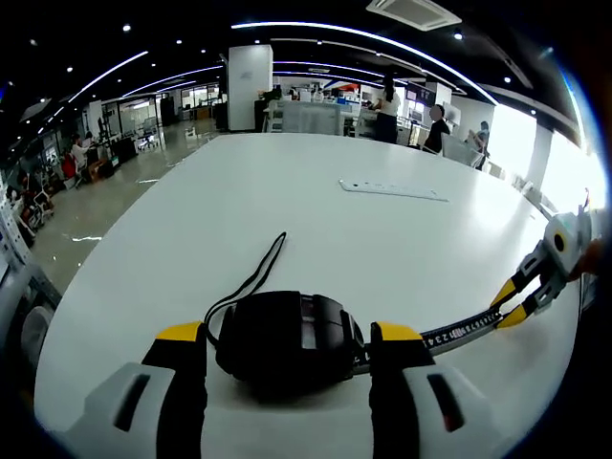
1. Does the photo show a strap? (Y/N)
Y
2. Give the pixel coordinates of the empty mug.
I can't tell, because I don't see any empty mug.
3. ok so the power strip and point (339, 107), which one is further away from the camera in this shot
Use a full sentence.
Of the power strip and point (339, 107), the one with the larger depth is point (339, 107).
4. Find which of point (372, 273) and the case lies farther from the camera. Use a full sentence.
Depth comparison of point (372, 273) and the case: the farther is point (372, 273).
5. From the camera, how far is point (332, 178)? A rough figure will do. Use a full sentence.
Seen from the camera, point (332, 178) lies at a depth of 44 centimeters.
